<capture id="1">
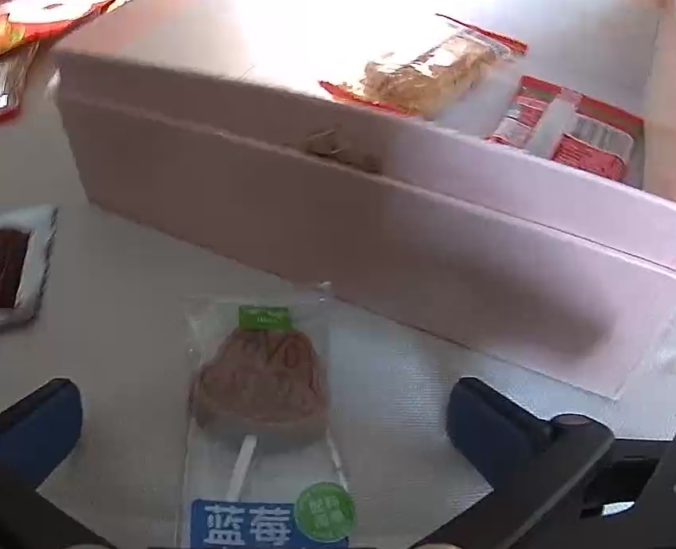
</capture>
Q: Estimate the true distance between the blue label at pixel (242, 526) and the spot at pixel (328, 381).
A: Between the blue label at pixel (242, 526) and the spot at pixel (328, 381), the distance is 4.9 centimeters.
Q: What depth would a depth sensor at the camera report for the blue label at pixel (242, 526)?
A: The depth of the blue label at pixel (242, 526) is 12.9 centimeters.
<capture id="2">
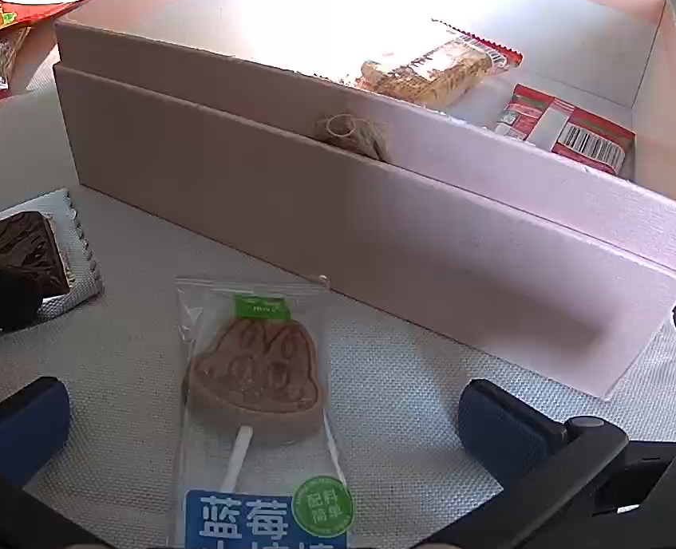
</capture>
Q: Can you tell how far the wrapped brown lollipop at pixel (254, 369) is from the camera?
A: The depth of the wrapped brown lollipop at pixel (254, 369) is 15.5 centimeters.
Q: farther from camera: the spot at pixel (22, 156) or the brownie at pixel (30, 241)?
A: Looking at the spot at pixel (22, 156) and the brownie at pixel (30, 241), the one further back is the spot at pixel (22, 156).
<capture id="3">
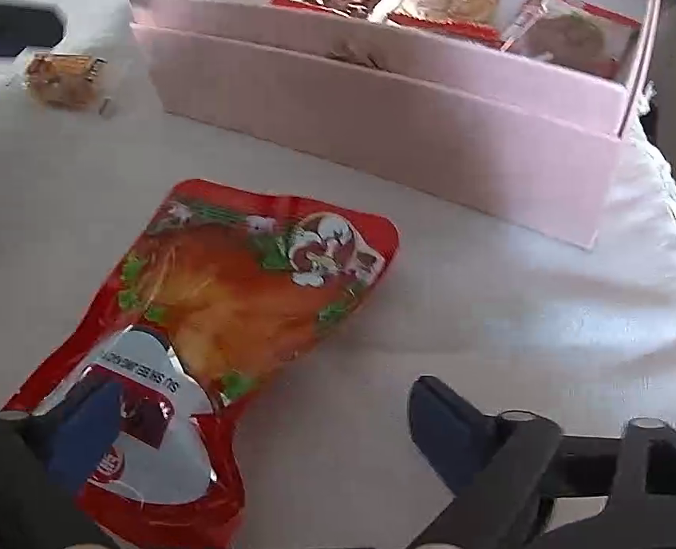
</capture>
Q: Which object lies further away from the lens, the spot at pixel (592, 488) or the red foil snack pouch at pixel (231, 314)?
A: When the spot at pixel (592, 488) and the red foil snack pouch at pixel (231, 314) are compared by camera distance, the farther is the red foil snack pouch at pixel (231, 314).
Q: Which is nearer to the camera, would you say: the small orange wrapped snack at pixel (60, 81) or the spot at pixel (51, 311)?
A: Of the small orange wrapped snack at pixel (60, 81) and the spot at pixel (51, 311), the one in front from the camera's view is the spot at pixel (51, 311).
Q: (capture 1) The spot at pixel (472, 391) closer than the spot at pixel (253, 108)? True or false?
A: true
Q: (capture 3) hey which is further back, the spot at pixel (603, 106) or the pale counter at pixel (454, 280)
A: Of the spot at pixel (603, 106) and the pale counter at pixel (454, 280), the one sitting further away is the pale counter at pixel (454, 280).
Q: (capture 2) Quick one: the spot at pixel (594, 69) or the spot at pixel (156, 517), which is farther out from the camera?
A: Of the spot at pixel (156, 517) and the spot at pixel (594, 69), the one with the larger depth is the spot at pixel (594, 69).
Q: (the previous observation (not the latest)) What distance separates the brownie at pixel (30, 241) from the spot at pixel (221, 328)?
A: The Euclidean distance from the brownie at pixel (30, 241) to the spot at pixel (221, 328) measures 7.5 centimeters.
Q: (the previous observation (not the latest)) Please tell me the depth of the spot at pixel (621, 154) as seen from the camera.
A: Measured from the camera, the spot at pixel (621, 154) is 23.9 centimeters away.
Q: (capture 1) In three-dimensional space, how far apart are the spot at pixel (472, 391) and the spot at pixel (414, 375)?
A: A straight line from the spot at pixel (472, 391) to the spot at pixel (414, 375) would be 4.0 centimeters long.
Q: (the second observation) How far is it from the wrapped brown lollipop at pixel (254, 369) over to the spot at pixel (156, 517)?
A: The distance of the wrapped brown lollipop at pixel (254, 369) from the spot at pixel (156, 517) is about 4.7 centimeters.
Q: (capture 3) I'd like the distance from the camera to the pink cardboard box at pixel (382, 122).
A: Seen from the camera, the pink cardboard box at pixel (382, 122) lies at a depth of 20.1 centimeters.
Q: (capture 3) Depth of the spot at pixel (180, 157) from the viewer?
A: The estimated depth of the spot at pixel (180, 157) from the camera is 24.5 centimeters.
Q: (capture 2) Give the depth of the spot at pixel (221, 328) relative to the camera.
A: The depth of the spot at pixel (221, 328) is 16.5 centimeters.
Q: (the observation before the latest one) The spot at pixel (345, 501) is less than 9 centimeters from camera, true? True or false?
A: false
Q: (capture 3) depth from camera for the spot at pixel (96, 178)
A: Seen from the camera, the spot at pixel (96, 178) lies at a depth of 24.4 centimeters.
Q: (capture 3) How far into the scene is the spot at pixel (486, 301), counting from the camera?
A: As far as I can tell, the spot at pixel (486, 301) is 18.9 centimeters from the camera.
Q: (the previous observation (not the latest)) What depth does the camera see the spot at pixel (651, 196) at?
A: The distance from the camera to the spot at pixel (651, 196) is 11.8 centimeters.
